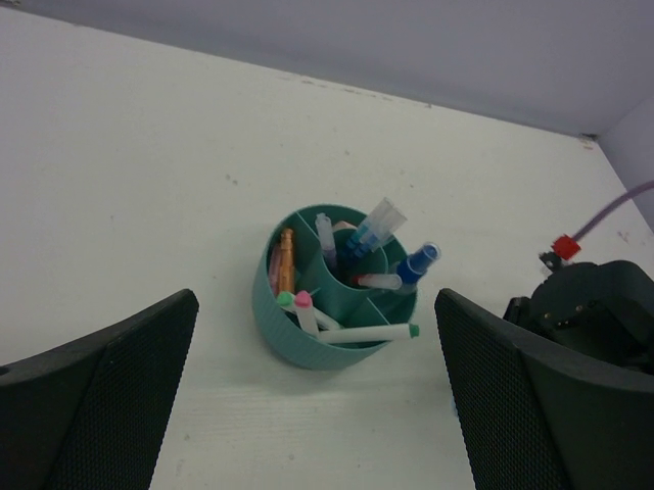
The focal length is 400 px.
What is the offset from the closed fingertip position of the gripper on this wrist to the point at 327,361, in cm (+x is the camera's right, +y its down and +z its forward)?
(0.3, 7.7, 20.6)

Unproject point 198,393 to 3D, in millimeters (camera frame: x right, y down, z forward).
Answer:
(-121, 131, 357)

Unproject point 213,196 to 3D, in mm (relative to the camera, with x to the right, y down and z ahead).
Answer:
(-142, -61, 470)

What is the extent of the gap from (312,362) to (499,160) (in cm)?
53.8

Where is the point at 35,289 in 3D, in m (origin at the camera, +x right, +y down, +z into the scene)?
(-0.269, 0.037, 0.355)

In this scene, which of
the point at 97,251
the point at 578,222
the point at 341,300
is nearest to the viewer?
the point at 341,300

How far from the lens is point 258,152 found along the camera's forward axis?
0.529 metres

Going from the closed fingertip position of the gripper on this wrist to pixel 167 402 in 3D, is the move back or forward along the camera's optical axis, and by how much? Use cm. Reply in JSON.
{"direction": "back", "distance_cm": 2.6}

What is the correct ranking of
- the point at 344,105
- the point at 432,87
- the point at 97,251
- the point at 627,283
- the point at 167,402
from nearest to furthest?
the point at 167,402
the point at 627,283
the point at 97,251
the point at 344,105
the point at 432,87

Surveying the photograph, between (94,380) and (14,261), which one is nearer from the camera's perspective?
(94,380)

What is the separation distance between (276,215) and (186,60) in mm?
286

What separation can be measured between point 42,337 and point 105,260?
8.6 centimetres

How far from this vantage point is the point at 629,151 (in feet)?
2.813

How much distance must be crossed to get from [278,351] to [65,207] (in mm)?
263

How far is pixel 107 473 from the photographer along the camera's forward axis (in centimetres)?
9.1

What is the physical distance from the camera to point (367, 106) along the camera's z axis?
66.1 centimetres

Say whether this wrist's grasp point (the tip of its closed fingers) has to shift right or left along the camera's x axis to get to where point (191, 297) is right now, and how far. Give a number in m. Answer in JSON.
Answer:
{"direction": "left", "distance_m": 0.045}

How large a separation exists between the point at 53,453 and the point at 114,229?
382mm

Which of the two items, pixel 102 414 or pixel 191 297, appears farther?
pixel 191 297

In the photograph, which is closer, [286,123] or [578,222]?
[286,123]

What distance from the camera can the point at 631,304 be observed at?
240mm

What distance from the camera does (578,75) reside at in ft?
2.502

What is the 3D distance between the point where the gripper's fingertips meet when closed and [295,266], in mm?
241

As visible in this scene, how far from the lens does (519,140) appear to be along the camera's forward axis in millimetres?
772

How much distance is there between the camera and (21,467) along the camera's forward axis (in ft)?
0.222

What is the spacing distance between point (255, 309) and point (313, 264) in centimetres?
7.8

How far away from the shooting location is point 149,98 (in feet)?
1.686
